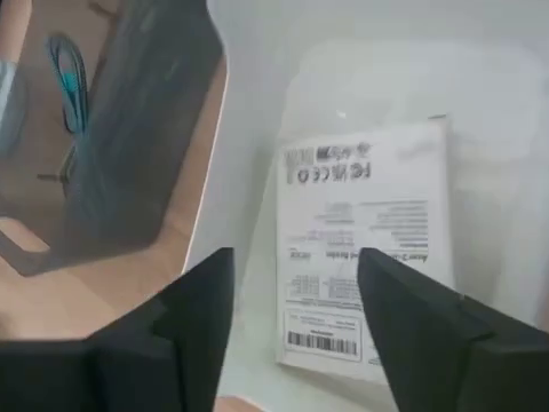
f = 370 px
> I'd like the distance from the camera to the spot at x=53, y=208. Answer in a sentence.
I'd estimate 32.5cm.
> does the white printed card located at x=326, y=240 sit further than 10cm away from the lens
Yes.
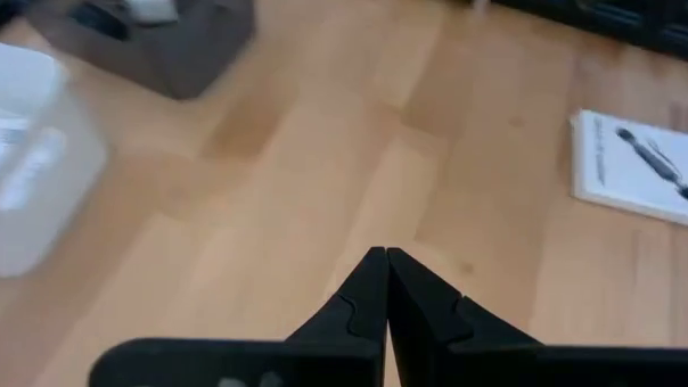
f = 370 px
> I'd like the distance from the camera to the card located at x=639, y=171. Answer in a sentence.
I'd estimate 30.5cm.
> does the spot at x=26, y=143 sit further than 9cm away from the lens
Yes.
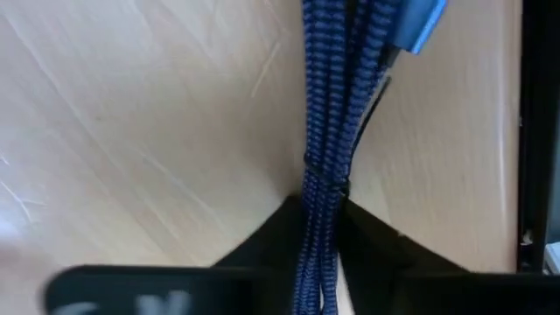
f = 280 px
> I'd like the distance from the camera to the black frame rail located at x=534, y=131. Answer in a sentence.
I'd estimate 8.3cm.
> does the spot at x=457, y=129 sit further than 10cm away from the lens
No.
